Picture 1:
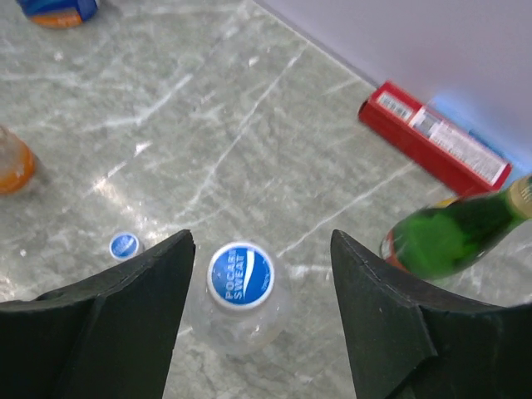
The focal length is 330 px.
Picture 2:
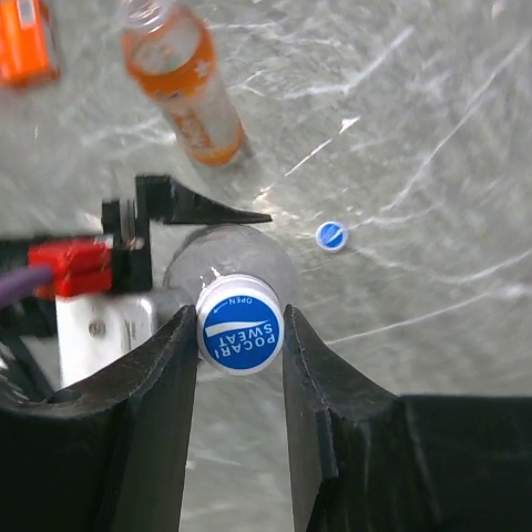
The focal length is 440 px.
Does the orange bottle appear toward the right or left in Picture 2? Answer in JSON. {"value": "left"}
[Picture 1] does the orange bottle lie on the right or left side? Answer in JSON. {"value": "left"}
